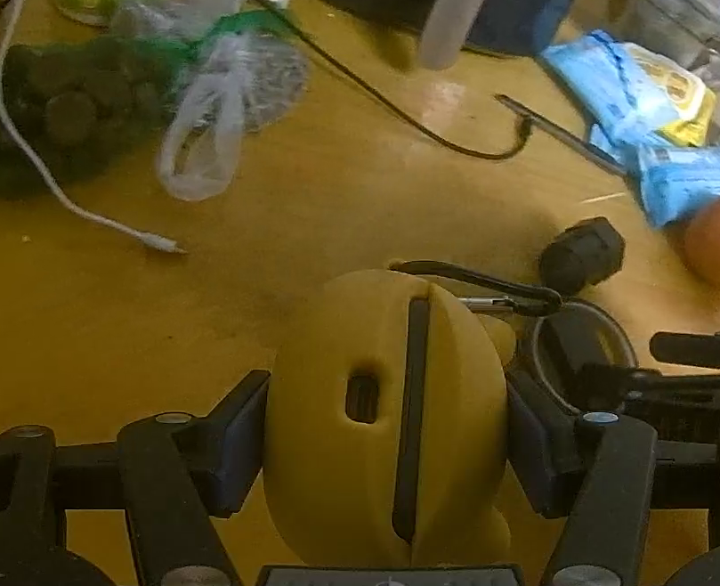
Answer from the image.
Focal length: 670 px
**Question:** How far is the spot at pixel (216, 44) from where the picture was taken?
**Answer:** 13 inches

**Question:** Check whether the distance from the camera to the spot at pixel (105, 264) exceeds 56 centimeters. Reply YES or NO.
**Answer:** NO

